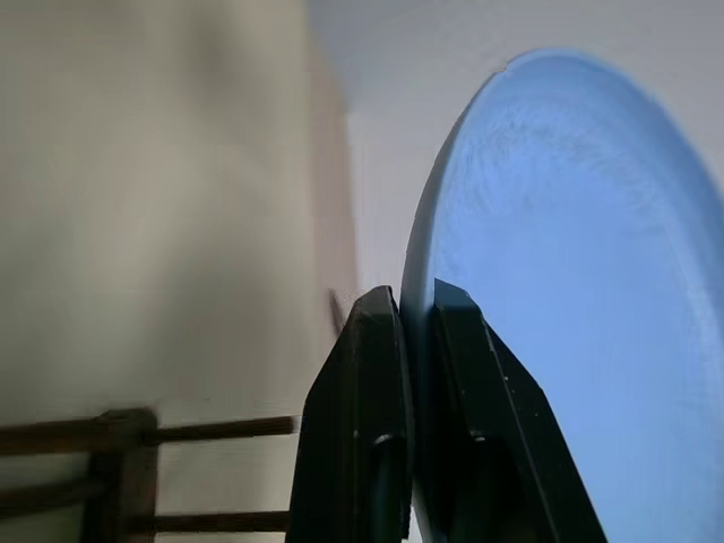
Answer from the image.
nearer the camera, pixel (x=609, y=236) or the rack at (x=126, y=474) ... pixel (x=609, y=236)
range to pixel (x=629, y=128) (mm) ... 173
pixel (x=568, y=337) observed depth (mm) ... 151
